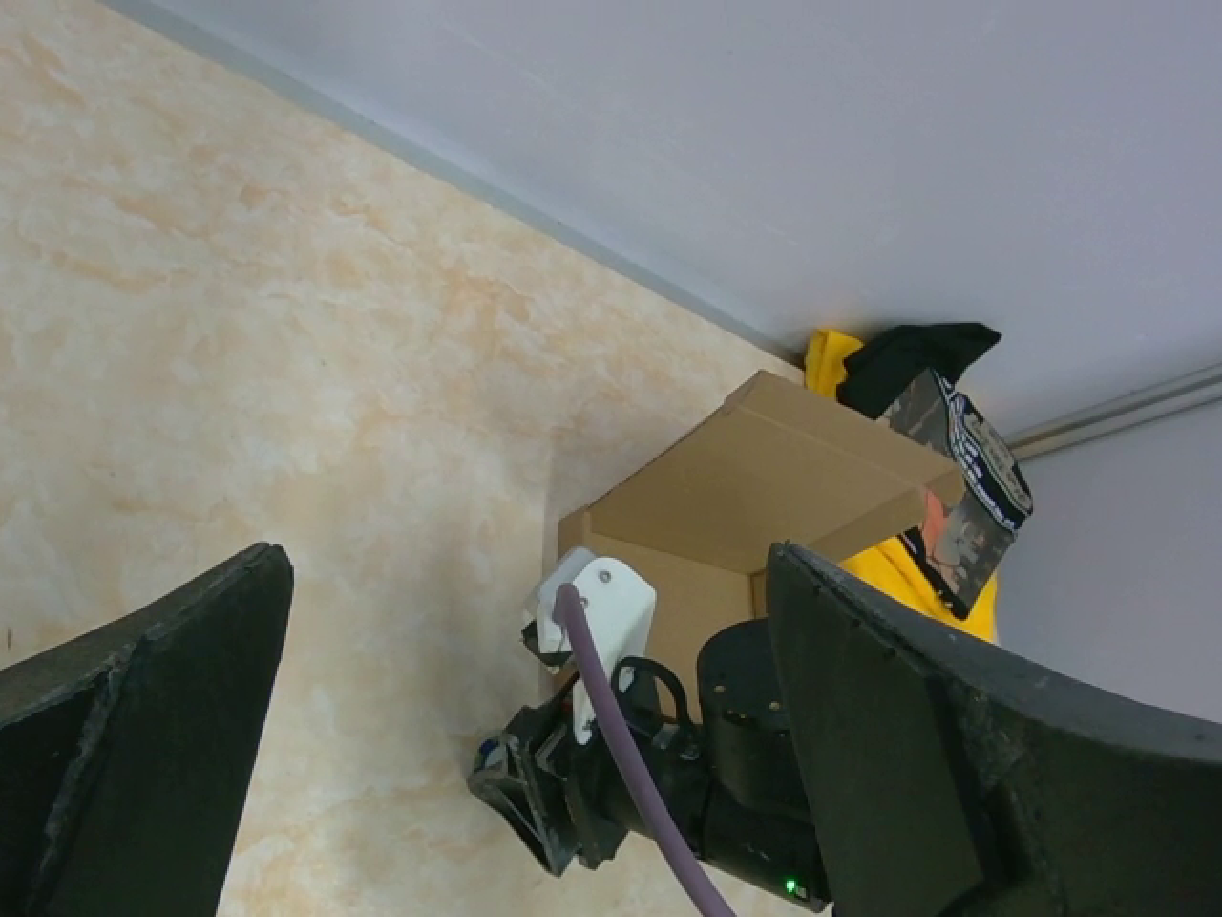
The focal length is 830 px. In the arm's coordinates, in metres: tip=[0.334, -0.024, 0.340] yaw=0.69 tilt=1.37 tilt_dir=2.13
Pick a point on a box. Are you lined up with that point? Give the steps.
Box: at (789, 469)
Where the gripper would land if it went straight down: (159, 750)
Error right in the image ~ 0.327 m
Error up in the image ~ 0.183 m
Image right, in the arm's axes = (cos(yaw), sin(yaw)) = (cos(0.69), sin(0.69)) = (0.771, 0.637)
Image up, in the arm's axes = (-sin(yaw), cos(yaw)) = (-0.637, 0.771)
Move = error right * image right + error up * image up = 0.327 * (0.771, 0.637) + 0.183 * (-0.637, 0.771) = (0.136, 0.349) m
Target = tip + move = (0.334, -0.024) + (0.136, 0.349) = (0.470, 0.325) m
Length of the move = sqrt(0.136**2 + 0.349**2) = 0.375 m
Lined up (within 0.02 m)? 0.375 >= 0.02, so no
